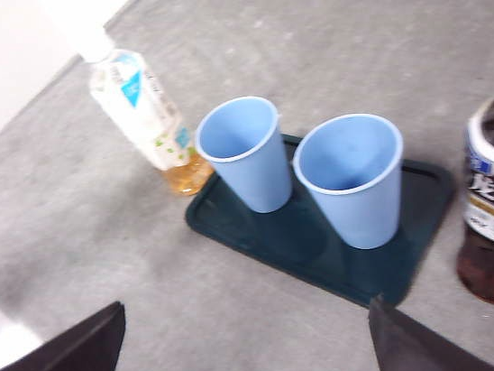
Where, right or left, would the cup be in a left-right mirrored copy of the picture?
Left
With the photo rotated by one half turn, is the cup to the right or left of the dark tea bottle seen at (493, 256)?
Right
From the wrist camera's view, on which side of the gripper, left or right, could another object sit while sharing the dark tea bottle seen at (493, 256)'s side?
Right
